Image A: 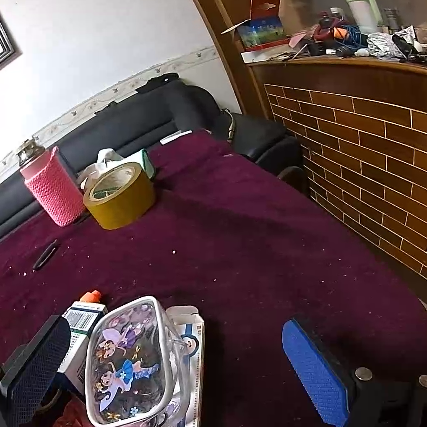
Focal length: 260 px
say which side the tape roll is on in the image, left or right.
left
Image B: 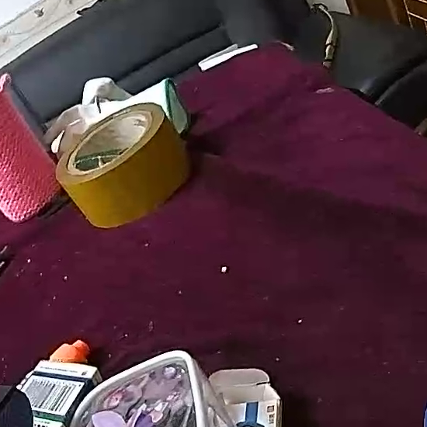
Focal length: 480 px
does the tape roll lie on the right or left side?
left
